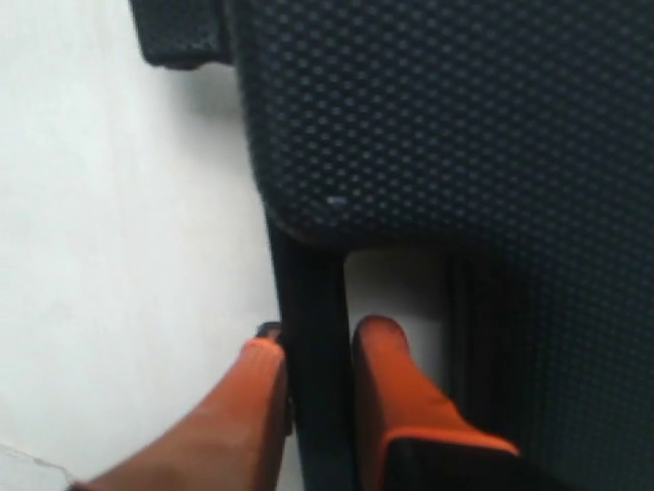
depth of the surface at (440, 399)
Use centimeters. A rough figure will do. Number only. 8
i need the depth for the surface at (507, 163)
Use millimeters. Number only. 66
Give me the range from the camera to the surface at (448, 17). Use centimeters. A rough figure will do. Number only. 6
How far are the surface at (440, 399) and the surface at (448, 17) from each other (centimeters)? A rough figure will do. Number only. 6
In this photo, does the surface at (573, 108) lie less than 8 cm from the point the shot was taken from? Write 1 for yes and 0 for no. 1
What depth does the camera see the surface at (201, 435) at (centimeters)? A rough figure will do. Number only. 7
